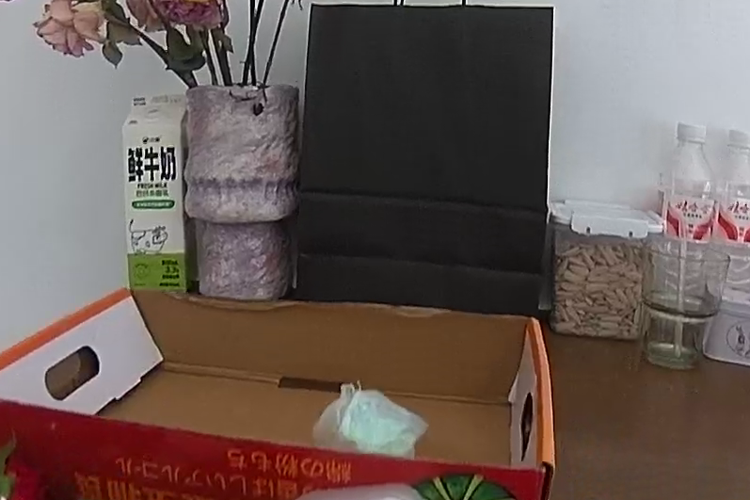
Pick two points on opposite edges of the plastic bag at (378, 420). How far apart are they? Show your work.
True size ≈ 6.1 cm
Edges: (322, 413), (426, 426)
Apparent size = √((426 - 322)² + (426 - 413)²) = 105 px
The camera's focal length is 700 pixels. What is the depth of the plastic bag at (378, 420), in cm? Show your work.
Depth = focal length × true size / apparent size = 700 × 6.1 / 105 = 40.7 cm
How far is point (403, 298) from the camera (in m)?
0.72
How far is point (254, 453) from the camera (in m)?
0.32
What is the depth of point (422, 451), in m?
0.46
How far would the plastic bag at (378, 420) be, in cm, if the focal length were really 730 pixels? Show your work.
Depth = focal length × true size / apparent size = 730 × 6.1 / 105 = 42.4 cm
